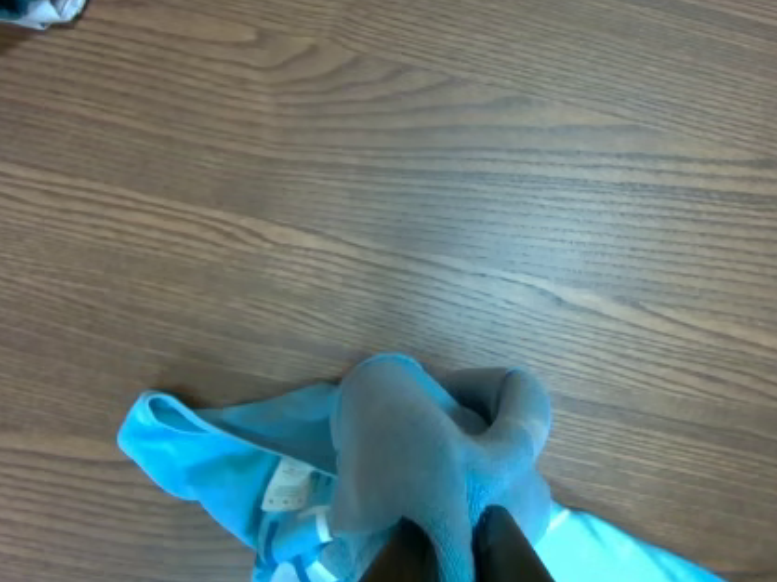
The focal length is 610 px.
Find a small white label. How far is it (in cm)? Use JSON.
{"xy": [289, 488], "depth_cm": 37.1}
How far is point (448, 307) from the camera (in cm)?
40.2
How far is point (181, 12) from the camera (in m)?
0.388
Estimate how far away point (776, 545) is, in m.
0.422
